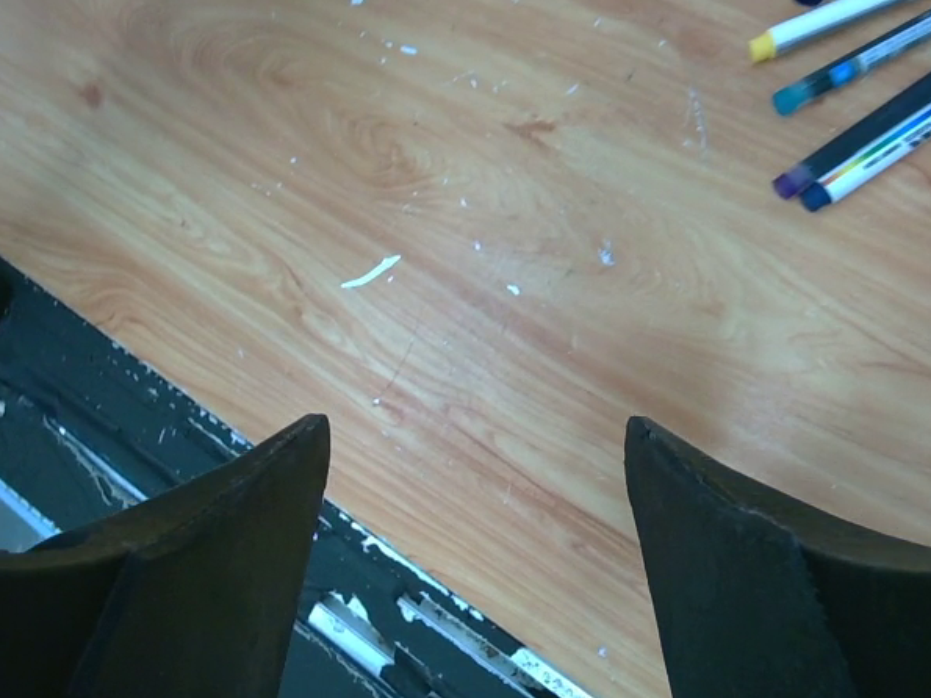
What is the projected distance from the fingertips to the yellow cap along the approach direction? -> ~15.9 centimeters
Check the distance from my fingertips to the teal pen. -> ~22.2 centimeters
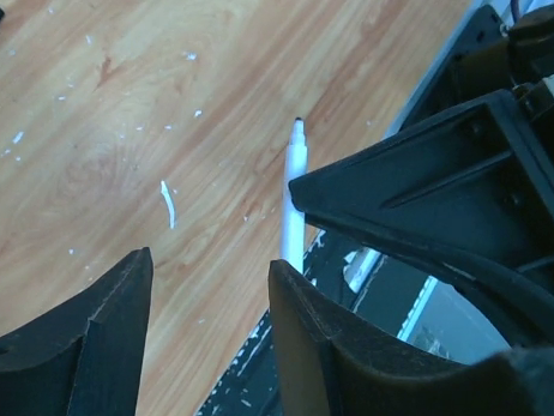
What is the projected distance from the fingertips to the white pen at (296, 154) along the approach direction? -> ~6.2 centimeters
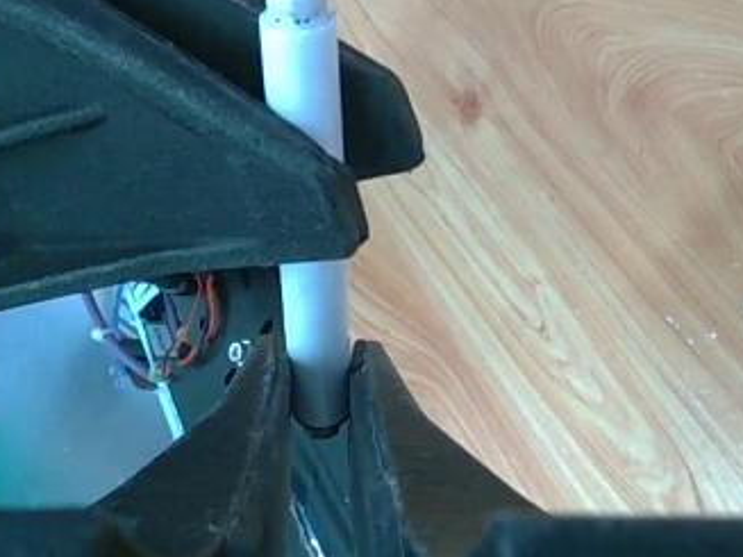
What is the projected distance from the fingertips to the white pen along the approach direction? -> ~0.7 centimeters
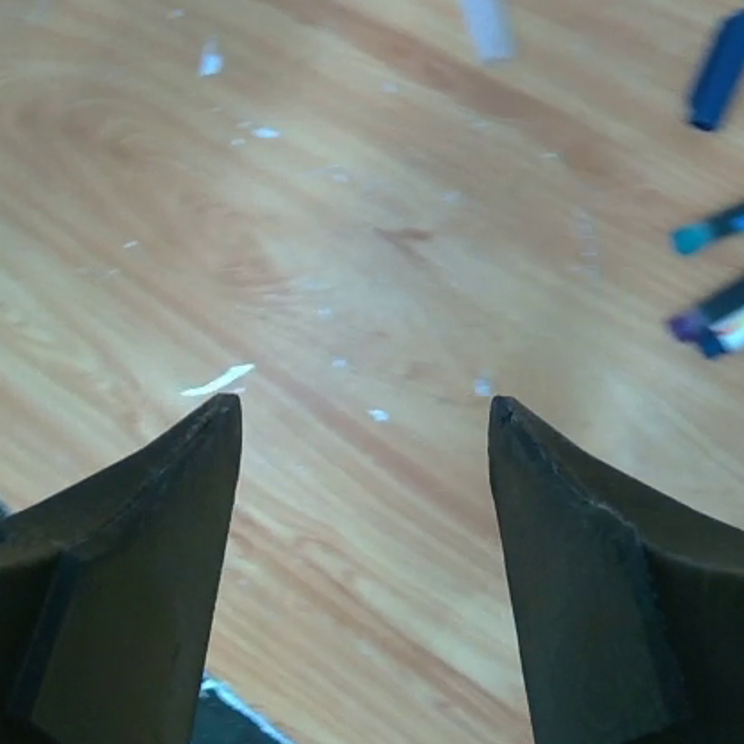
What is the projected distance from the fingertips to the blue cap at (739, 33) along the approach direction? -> ~14.6 centimeters
